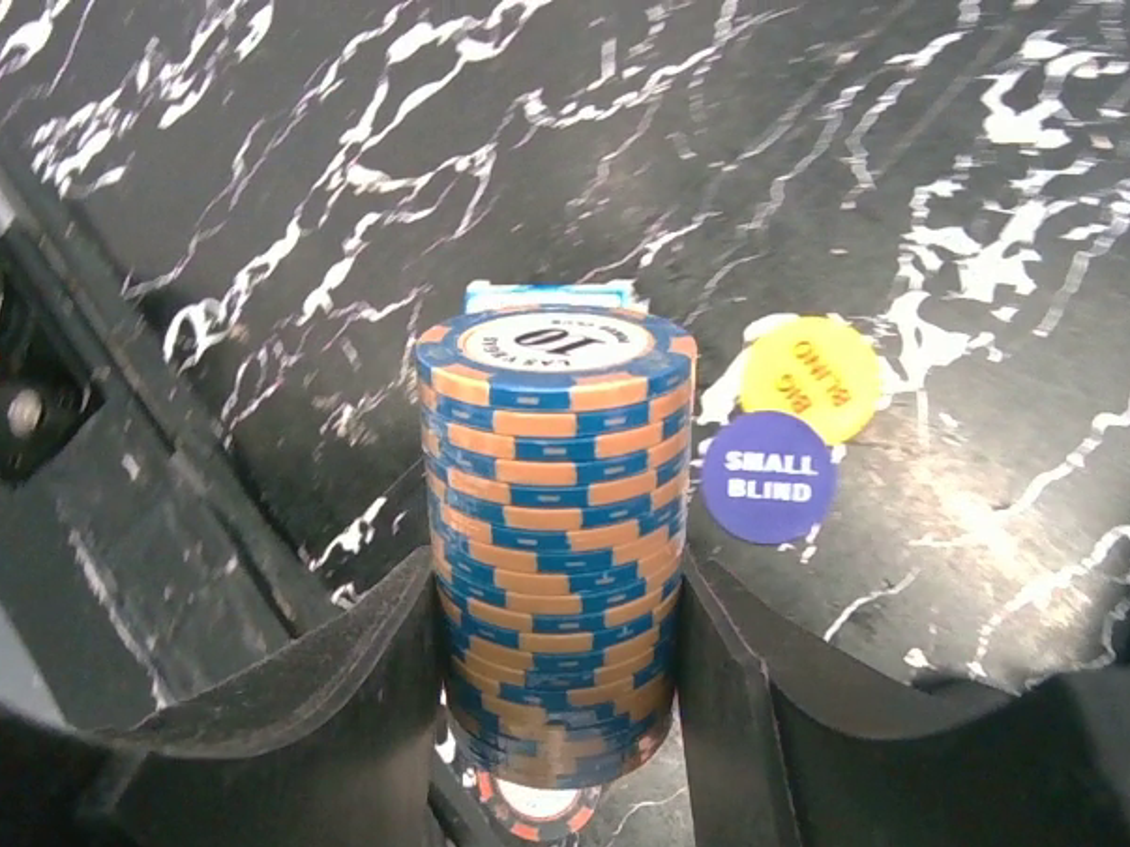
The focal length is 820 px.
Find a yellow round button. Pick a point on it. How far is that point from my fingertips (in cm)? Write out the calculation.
Where the fingertips would meet: at (529, 554), depth ~ 14.9 cm
Yellow round button: at (812, 375), depth ~ 29.2 cm
Forward = object depth - fingertip depth = 29.2 - 14.9 = 14.3 cm
Right of the fingertips ~ 9.4 cm
Down from the fingertips ~ -4.7 cm
Distance = sqrt(forward**2 + right**2 + down**2) = sqrt(14.3**2 + 9.4**2 + (-4.7)**2) = 17.7 cm
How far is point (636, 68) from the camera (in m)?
0.332
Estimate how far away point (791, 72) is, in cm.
31.2
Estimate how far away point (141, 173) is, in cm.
40.8
